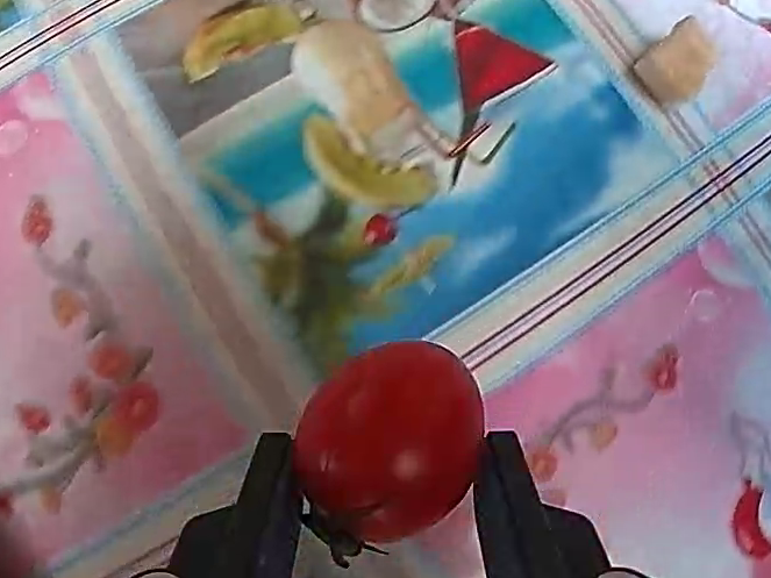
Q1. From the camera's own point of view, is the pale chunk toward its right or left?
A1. right

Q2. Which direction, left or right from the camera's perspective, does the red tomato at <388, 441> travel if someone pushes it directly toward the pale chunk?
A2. right

